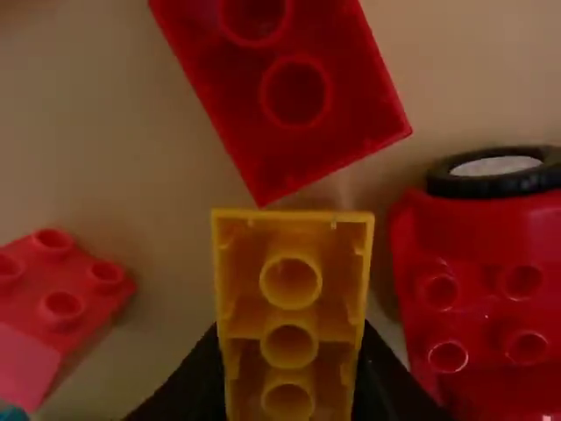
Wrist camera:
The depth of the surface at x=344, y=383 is 77 millimetres.
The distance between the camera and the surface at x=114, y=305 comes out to 89 millimetres.
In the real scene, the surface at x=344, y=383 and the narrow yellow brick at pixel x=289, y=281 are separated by 27 millimetres, point to point.
